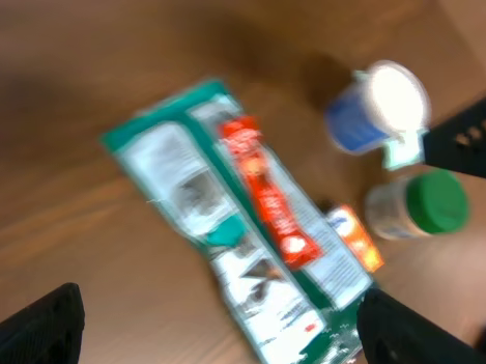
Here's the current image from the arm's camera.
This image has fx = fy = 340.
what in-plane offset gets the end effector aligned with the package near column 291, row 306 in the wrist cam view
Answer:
5.7 cm right; 14.9 cm down.
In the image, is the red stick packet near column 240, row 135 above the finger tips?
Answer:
Yes.
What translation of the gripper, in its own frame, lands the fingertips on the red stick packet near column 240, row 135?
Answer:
1.4 cm right; 2.7 cm down; 24.7 cm forward.
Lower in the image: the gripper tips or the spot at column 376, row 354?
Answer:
The spot at column 376, row 354.
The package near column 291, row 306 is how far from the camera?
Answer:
Around 29.1 cm.
